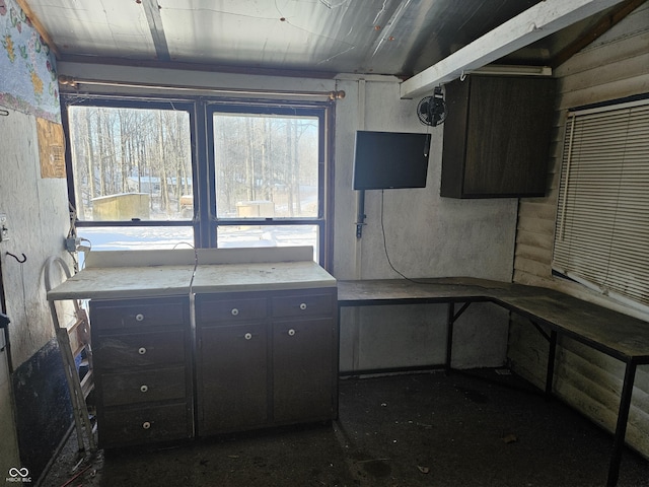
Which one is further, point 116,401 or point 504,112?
point 504,112

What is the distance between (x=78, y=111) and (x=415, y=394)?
3.06 m

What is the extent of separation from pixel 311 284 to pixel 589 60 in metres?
2.33

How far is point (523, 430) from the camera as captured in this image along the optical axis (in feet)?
8.40

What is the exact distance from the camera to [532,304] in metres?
2.62

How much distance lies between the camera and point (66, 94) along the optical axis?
2.56 metres

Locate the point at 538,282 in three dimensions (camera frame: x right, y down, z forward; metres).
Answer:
(1.67, 0.30, 3.12)

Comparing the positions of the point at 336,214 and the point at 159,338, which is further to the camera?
the point at 336,214

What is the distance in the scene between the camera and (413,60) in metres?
2.82

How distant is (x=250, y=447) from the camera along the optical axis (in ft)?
7.73

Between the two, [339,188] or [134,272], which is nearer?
[134,272]

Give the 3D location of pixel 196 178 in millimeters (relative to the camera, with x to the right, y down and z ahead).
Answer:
(-899, -458, 2809)

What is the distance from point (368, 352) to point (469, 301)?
2.99ft

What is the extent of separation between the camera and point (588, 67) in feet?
8.66

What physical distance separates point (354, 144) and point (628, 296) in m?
2.00

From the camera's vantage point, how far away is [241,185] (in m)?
2.89

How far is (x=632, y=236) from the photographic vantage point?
2383mm

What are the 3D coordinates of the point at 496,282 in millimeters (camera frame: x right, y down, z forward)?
(1394, 317, 3250)

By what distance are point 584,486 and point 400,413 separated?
1068 millimetres

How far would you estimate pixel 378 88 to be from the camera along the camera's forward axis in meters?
2.96

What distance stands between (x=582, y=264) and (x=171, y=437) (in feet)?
9.28
